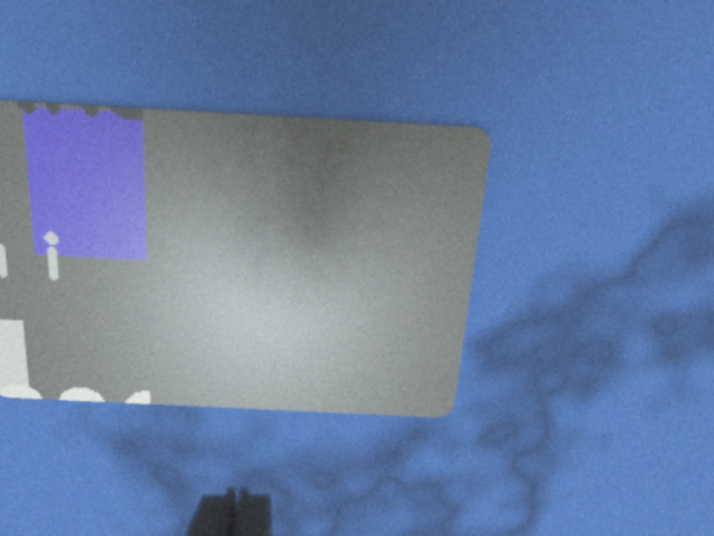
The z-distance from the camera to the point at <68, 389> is 12.3 cm.
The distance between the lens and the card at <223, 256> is 11.6 cm.
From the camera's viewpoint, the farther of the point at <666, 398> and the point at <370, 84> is the point at <666, 398>.
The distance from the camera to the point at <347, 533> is 13.8 cm.
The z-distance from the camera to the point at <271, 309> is 12.0 cm.
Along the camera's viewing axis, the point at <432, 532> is 13.9 cm out.
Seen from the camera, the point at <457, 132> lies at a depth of 11.2 cm.
